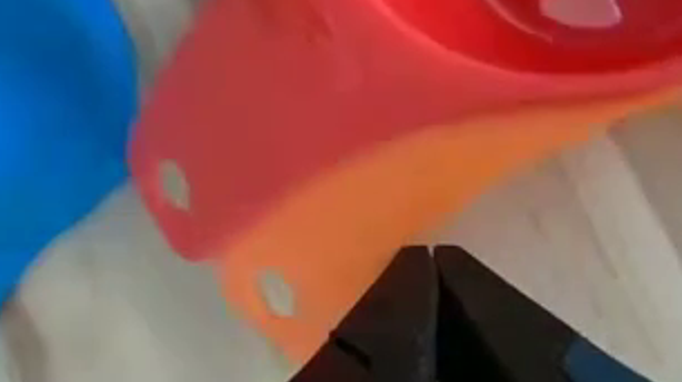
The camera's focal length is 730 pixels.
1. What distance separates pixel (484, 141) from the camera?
roughly 106 millimeters
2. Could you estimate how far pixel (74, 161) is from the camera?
roughly 184 millimeters
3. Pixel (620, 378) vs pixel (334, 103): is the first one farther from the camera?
no
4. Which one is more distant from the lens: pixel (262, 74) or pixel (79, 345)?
pixel (79, 345)
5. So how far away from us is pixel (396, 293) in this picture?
roughly 86 millimeters
